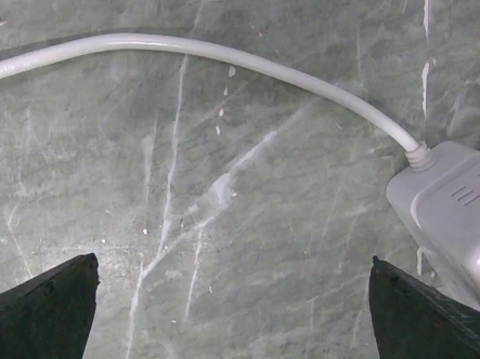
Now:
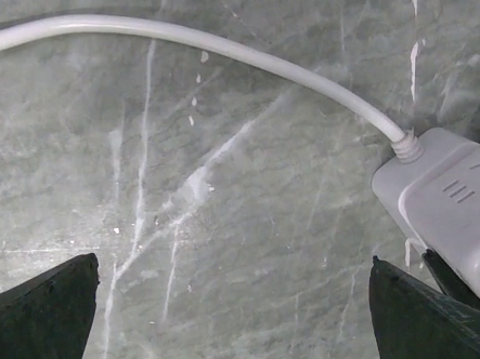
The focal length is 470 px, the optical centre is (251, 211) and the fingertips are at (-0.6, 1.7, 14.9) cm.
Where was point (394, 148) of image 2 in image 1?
[408, 157]
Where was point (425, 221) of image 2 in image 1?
[433, 222]
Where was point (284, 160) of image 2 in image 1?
[302, 169]
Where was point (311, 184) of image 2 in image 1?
[327, 192]
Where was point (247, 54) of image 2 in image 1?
[272, 68]
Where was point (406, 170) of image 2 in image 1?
[419, 177]
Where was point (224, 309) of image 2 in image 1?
[243, 311]
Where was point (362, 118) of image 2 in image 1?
[377, 129]
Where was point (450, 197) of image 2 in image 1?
[457, 200]
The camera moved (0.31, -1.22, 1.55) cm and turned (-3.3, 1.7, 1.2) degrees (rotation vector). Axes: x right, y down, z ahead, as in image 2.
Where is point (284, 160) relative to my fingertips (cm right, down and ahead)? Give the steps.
In image 1: (302, 169)
Lens distortion: small
Without the rotation = (302, 169) rotated by (3.3, -1.7, -1.2) degrees = (287, 141)
Parallax in y = 141 - 160 = -19 px
Pixels from centre = 141 - 211 = -70 px
Depth = (focal length × move down - pixels from centre × move ahead) / parallax = (470 × (-1.22) - (-70) × 1.55) / (-19) = (-573.4 - (-108.5)) / (-19) = -464.9 / (-19) = 24.5 cm
Right of the camera = (x - centre x) × depth / focal length = (284 - 251) × 24.5 / 470 = 1.7 cm
Down from the camera = (y - centre y) × depth / focal length = (160 - 211) × 24.5 / 470 = -2.7 cm
From the fingertips = (right, down, depth) - fingertips = (1.7, -2.7, 24.5) - (-0.6, 1.7, 14.9) = (2.3, -4.4, 9.6) cm
Between the fingers? no
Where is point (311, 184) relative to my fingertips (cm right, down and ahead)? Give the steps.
In image 1: (327, 192)
Lens distortion: small
Without the rotation = (327, 192) rotated by (3.3, -1.7, -1.2) degrees = (312, 163)
Parallax in y = 163 - 184 = -21 px
Pixels from centre = 163 - 211 = -48 px
Depth = (focal length × move down - pixels from centre × move ahead) / parallax = (470 × (-1.22) - (-48) × 1.55) / (-21) = (-573.4 - (-74.4)) / (-21) = -499 / (-21) = 23.8 cm
Right of the camera = (x - centre x) × depth / focal length = (311 - 251) × 23.8 / 470 = 3.0 cm
Down from the camera = (y - centre y) × depth / focal length = (184 - 211) × 23.8 / 470 = -1.4 cm
From the fingertips = (right, down, depth) - fingertips = (3.0, -1.4, 23.8) - (-0.6, 1.7, 14.9) = (3.6, -3.1, 8.9) cm
Between the fingers? no
